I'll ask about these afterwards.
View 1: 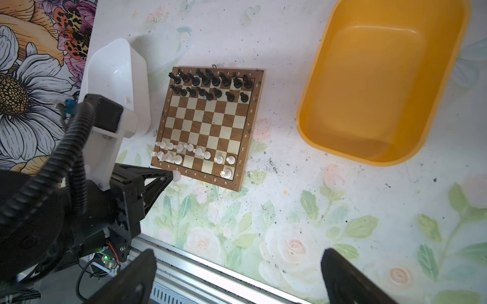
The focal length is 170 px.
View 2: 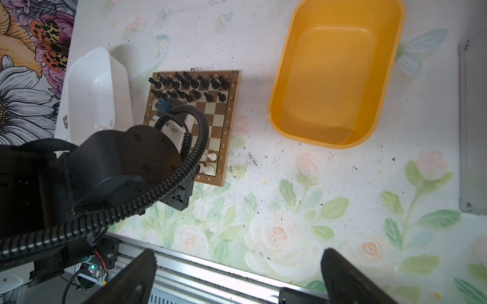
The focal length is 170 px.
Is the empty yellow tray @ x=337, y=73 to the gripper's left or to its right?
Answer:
Right
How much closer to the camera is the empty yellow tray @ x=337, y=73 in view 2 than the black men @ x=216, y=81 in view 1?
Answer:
4.9 centimeters
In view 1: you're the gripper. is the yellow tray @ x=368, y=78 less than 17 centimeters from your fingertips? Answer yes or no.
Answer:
No
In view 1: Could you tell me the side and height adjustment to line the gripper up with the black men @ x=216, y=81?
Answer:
Left: 4.4 centimeters / up: 6.4 centimeters
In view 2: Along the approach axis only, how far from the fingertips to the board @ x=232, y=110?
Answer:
31.5 centimeters
